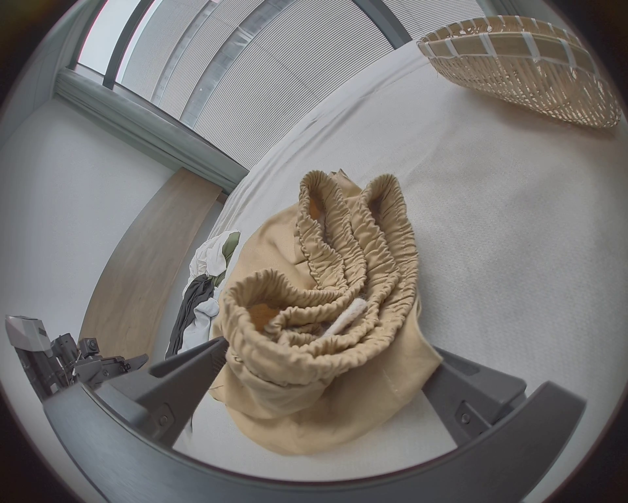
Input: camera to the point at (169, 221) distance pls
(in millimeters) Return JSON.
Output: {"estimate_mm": 845}
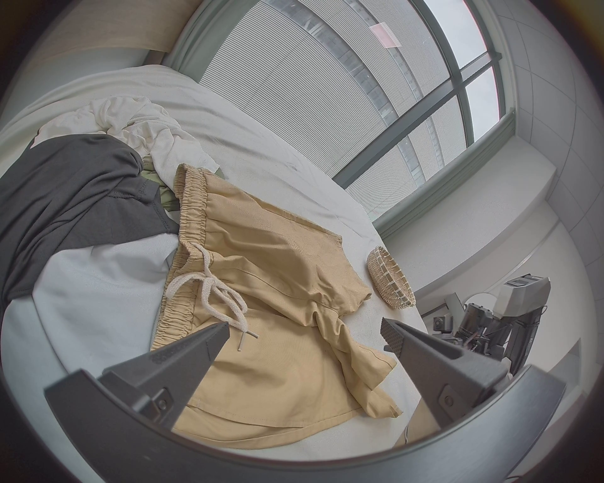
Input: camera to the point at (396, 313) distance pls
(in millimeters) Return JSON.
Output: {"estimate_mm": 530}
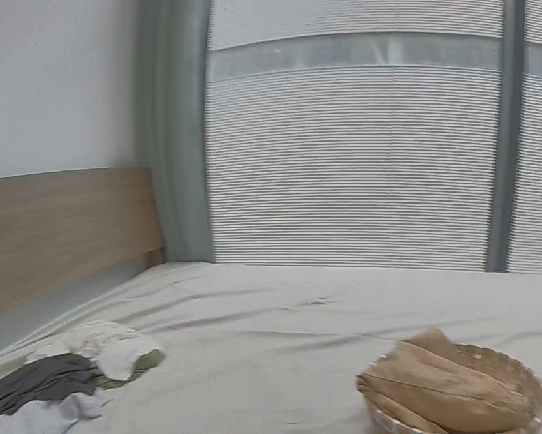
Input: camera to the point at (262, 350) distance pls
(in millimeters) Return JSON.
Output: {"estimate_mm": 711}
